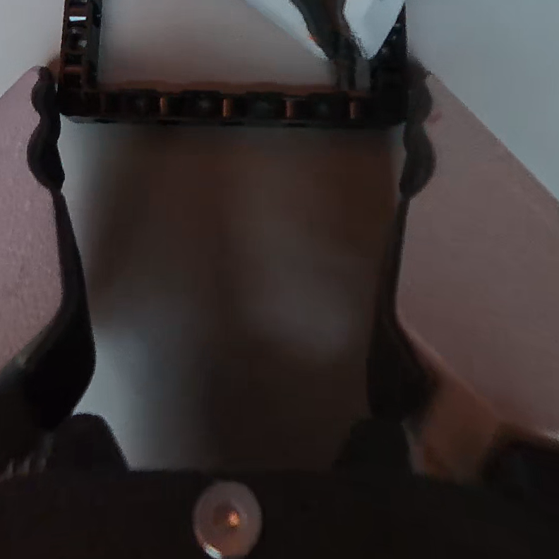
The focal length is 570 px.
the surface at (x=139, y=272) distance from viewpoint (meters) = 0.143
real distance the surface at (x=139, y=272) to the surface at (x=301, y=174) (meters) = 0.048
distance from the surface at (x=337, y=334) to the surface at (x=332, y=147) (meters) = 0.046
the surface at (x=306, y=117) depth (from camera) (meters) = 0.137
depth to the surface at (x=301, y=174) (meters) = 0.145
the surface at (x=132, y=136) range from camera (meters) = 0.140
